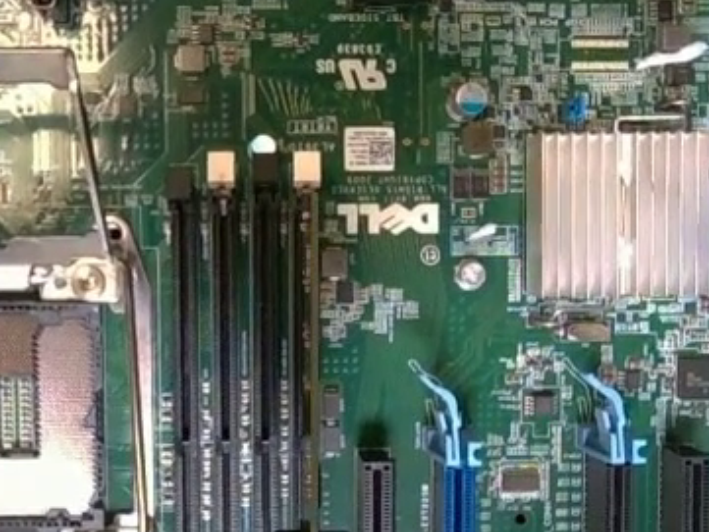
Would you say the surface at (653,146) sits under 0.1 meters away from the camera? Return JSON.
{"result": false}
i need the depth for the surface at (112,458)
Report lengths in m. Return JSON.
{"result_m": 0.198}
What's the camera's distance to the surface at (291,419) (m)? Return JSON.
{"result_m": 0.202}
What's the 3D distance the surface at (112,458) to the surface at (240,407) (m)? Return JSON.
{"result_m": 0.037}
